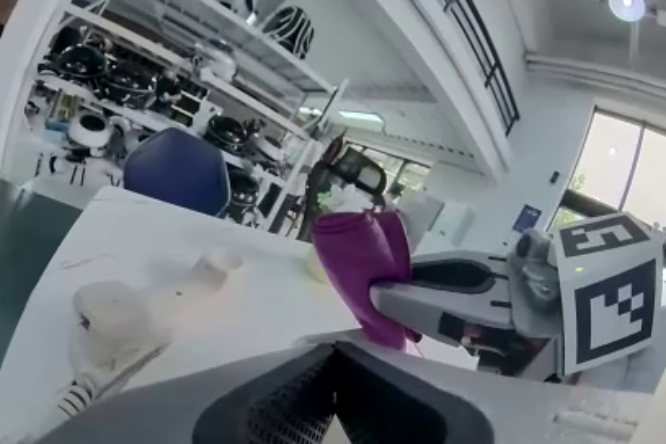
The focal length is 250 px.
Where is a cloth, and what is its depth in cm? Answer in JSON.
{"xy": [361, 248], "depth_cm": 18.2}
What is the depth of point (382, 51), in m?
2.553
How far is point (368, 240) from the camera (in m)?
0.180
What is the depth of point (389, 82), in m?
3.195
